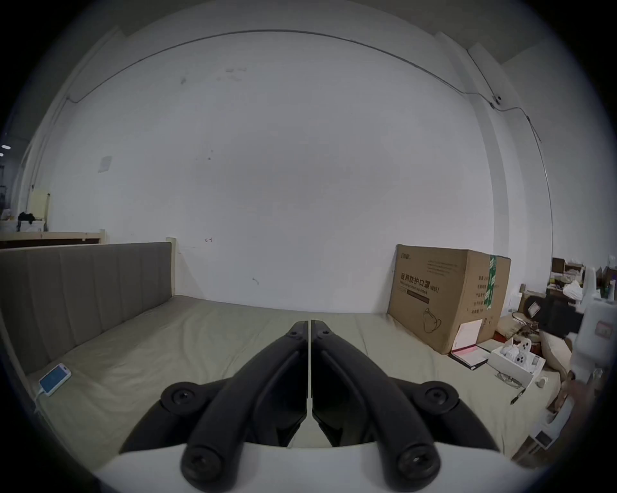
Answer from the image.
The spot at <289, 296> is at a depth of 1.120 m.
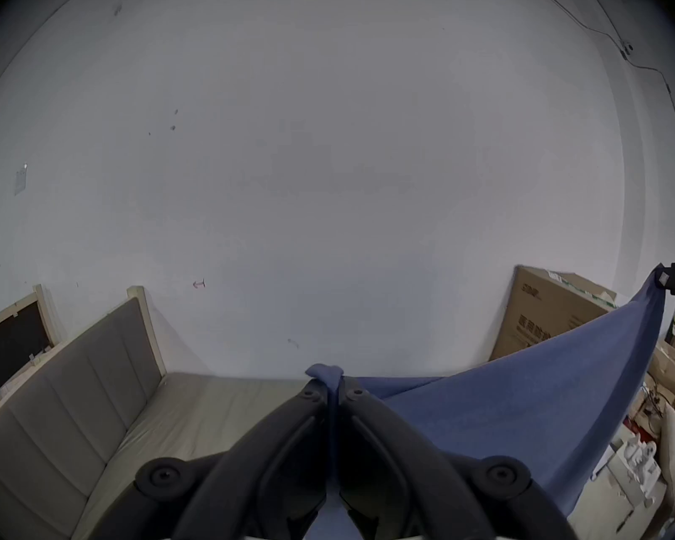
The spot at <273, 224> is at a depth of 0.719 m.
